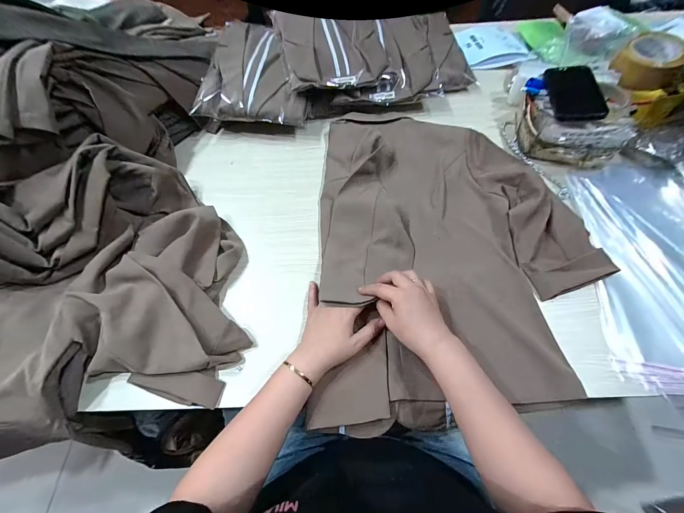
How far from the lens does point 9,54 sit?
17.36 inches

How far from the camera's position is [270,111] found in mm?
642

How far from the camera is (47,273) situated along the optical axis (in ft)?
1.578

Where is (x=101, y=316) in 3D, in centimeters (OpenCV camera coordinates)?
(-36.3, 9.1, 44.6)

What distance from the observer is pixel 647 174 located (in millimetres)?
614

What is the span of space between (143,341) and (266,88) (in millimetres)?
557

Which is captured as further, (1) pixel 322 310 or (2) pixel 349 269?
(2) pixel 349 269

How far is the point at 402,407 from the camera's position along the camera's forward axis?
42.4cm

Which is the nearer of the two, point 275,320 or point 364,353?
point 364,353

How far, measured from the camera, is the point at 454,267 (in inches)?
19.83

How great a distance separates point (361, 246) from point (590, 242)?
420mm

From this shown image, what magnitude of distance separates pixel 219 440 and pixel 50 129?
54.3cm

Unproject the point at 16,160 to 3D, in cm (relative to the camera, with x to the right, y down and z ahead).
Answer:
(-52.9, -15.6, 48.2)

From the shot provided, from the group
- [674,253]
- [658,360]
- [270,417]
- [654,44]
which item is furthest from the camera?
[654,44]

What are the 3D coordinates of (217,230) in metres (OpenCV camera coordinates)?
(-0.227, -0.047, 0.538)

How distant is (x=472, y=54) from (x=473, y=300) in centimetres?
69.7

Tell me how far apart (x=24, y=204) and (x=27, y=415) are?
323 millimetres

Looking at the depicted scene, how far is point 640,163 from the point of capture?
620 millimetres

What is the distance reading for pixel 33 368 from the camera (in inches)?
15.97

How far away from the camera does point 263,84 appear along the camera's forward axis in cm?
65.7

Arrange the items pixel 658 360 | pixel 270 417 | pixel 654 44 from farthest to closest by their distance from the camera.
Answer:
1. pixel 654 44
2. pixel 658 360
3. pixel 270 417

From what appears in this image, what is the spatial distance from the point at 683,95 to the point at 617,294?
0.458 meters

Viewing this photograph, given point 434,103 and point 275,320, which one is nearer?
point 275,320
